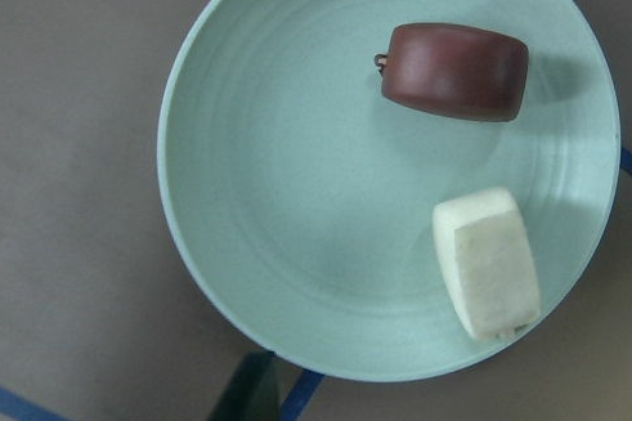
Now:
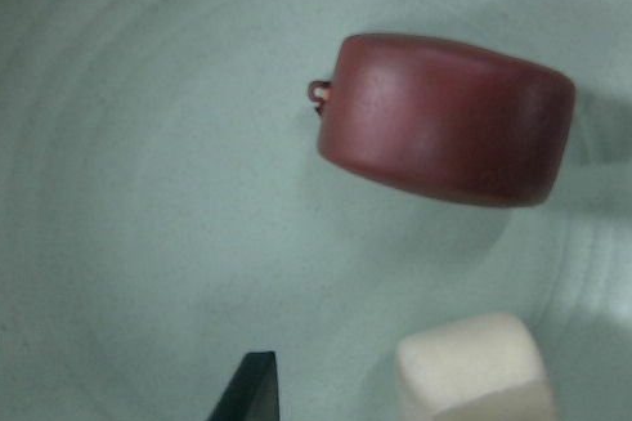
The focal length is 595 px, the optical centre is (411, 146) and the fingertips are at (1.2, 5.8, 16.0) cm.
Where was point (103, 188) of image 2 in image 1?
[260, 124]
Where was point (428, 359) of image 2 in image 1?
[450, 206]
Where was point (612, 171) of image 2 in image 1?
[562, 105]
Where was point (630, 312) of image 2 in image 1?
[580, 194]
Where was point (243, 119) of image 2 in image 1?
[337, 80]
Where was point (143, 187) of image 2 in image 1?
[282, 122]
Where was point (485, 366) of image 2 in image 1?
[483, 206]
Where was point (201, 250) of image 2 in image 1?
[315, 159]
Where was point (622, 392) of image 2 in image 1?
[578, 243]
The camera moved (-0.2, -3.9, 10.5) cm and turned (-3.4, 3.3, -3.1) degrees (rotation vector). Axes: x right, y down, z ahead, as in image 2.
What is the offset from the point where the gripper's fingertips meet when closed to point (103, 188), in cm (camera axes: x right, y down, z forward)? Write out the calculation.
Same point in image 1: (260, 124)
Lens distortion: small
Without the rotation = (260, 124) rotated by (3.4, -3.3, 3.1) degrees = (225, 79)
Parallax in x = 225 − 103 = 122 px
Pixels from centre = 225 − 411 = -186 px
Depth = (focal length × move right − pixels from centre × move ahead) / parallax = (595 × (-0.2) − (-186) × 10.5) / 122 = (-119 − (-1953)) / 122 = 1834 / 122 = 15.0 cm
Right of the camera = (x − centre x) × depth / focal length = (103 − 411) × 15.0 / 595 = -7.8 cm
Down from the camera = (y − centre y) × depth / focal length = (188 − 146) × 15.0 / 595 = 1.1 cm
Offset = (right, down, depth) − fingertips = (-7.8, 1.1, 15.0) − (1.2, 5.8, 16.0) = (-9.0, -4.7, -1.0) cm
Would the fingertips close on that exact spot? no
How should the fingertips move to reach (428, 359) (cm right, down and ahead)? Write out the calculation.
Same point in image 1: (450, 206)
Lens distortion: small
Without the rotation = (450, 206) rotated by (3.4, -3.3, 3.1) degrees = (413, 172)
Parallax in y = 172 − 359 = -187 px
Pixels from centre = 172 − 146 = 26 px
Depth = (focal length × move down − pixels from centre × move ahead) / parallax = (595 × (-3.9) − 26 × 10.5) / (-187) = (-2320.5 − 273) / (-187) = -2593.5 / (-187) = 13.9 cm
Right of the camera = (x − centre x) × depth / focal length = (428 − 411) × 13.9 / 595 = 0.4 cm
Down from the camera = (y − centre y) × depth / focal length = (359 − 146) × 13.9 / 595 = 5.0 cm
Offset = (right, down, depth) − fingertips = (0.4, 5.0, 13.9) − (1.2, 5.8, 16.0) = (-0.8, -0.8, -2.1) cm
Would the fingertips close on that exact spot? maybe
